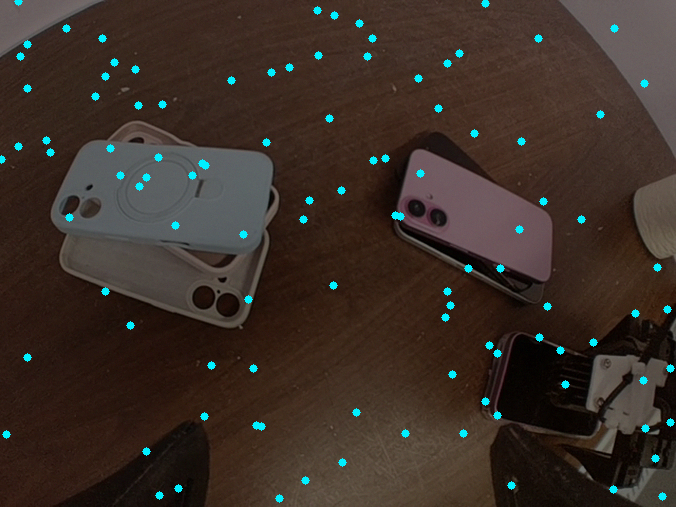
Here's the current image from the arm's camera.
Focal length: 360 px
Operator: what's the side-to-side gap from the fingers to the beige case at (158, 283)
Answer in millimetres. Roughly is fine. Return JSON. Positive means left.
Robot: {"left_mm": 132}
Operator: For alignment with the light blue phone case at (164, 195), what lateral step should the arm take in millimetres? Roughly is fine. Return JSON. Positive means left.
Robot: {"left_mm": 119}
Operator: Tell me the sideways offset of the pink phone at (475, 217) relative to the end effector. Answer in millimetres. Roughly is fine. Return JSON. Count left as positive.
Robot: {"left_mm": -96}
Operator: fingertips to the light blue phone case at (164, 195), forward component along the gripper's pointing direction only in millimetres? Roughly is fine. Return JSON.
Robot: {"answer_mm": 138}
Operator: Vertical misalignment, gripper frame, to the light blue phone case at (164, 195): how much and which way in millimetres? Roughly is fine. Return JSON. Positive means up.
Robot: {"up_mm": 43}
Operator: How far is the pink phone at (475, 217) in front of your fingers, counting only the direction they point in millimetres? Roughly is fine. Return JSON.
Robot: {"answer_mm": 192}
